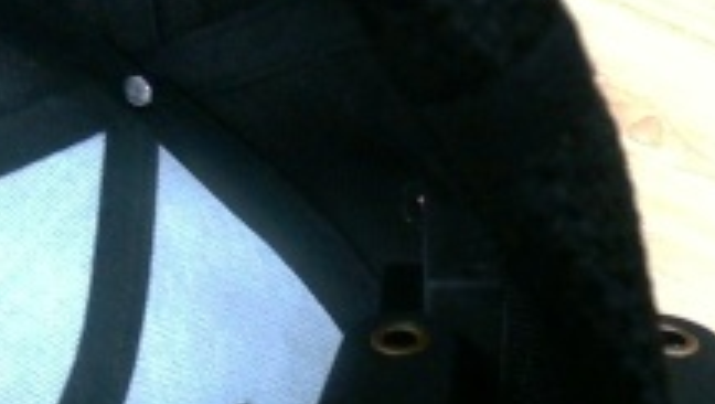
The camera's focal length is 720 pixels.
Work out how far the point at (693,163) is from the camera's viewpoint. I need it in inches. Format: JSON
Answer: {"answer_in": 9.1}
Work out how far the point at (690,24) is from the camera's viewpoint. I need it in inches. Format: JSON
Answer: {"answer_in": 10.5}
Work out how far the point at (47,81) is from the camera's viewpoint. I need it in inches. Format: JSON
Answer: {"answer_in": 8.0}
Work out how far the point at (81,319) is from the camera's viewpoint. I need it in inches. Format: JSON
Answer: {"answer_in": 7.1}
